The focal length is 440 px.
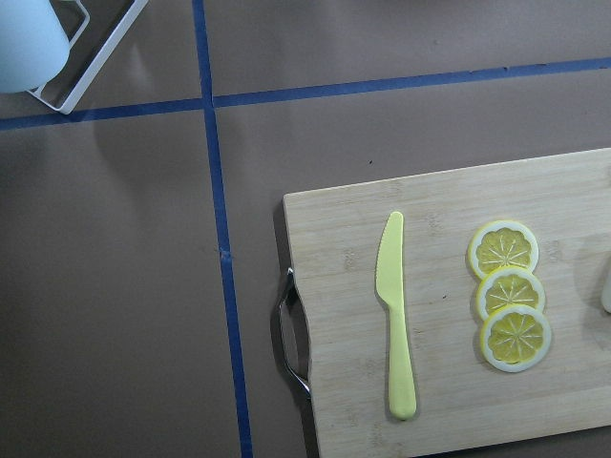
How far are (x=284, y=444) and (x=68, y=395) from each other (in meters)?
0.189

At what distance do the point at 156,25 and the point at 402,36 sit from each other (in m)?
0.216

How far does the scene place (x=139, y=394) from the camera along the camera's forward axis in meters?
0.380

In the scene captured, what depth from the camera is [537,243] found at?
0.378 meters

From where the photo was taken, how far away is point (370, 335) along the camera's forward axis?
37.3 cm

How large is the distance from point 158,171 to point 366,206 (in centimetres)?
18.1

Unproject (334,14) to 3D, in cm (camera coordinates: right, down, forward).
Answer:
(2.5, -19.1, 39.0)

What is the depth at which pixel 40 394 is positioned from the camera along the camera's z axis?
37.7 cm

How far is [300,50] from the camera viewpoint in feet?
1.277

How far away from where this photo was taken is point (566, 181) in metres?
0.380

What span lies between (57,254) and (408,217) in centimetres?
30.1

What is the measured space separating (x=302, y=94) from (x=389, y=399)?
27.0 centimetres

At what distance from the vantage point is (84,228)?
38.1cm

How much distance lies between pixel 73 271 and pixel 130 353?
86 mm

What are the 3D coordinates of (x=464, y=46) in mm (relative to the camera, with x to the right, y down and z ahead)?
(141, -164, 393)

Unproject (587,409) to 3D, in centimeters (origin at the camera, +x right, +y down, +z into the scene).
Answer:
(24.3, 15.4, 38.1)

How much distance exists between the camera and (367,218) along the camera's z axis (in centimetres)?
37.4

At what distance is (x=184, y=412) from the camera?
0.381 m
